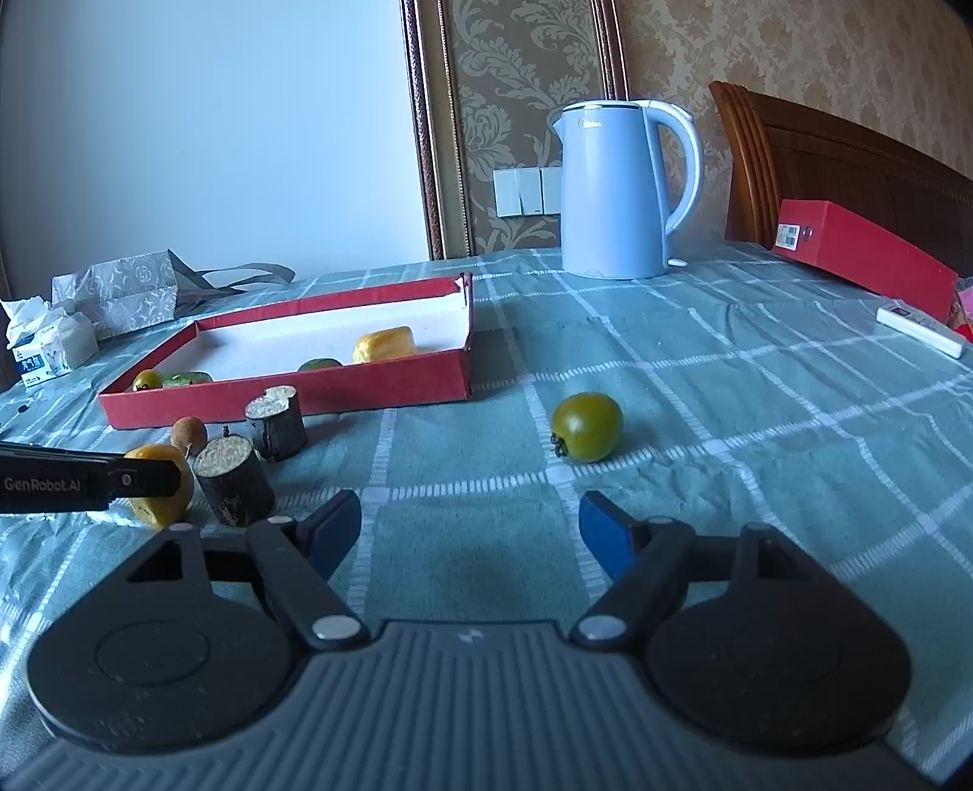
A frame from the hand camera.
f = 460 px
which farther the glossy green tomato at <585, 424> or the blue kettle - The blue kettle
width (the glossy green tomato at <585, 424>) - 1.4 in
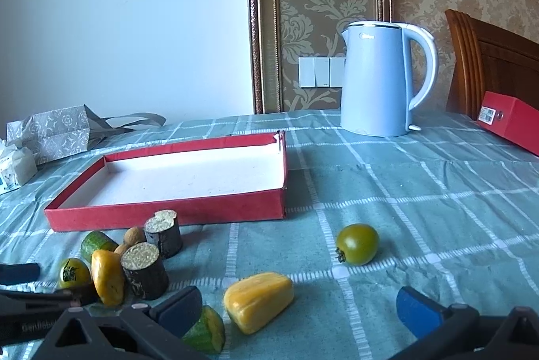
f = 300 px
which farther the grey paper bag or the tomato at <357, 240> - The grey paper bag
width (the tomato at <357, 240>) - 1.3 in
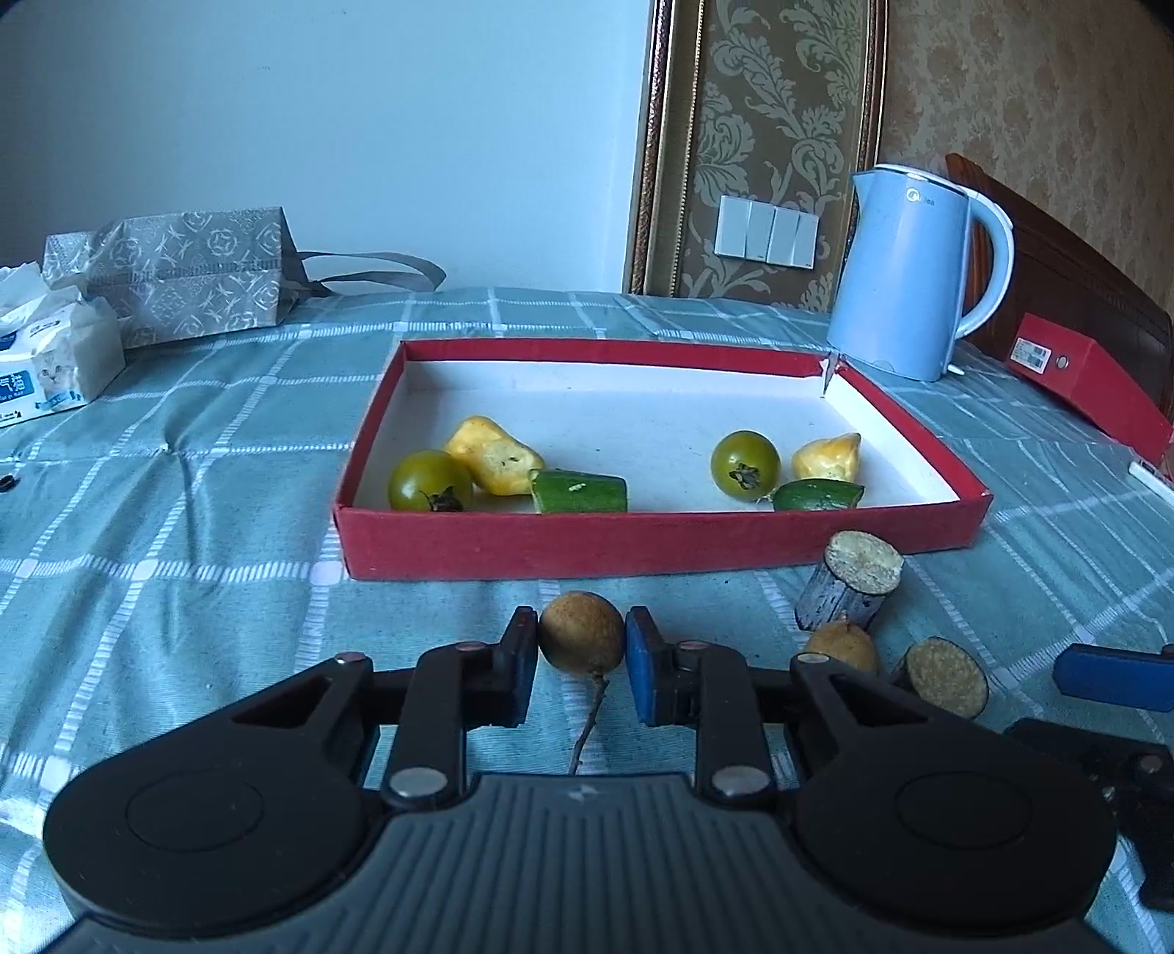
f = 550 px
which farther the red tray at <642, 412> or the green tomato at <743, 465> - The red tray
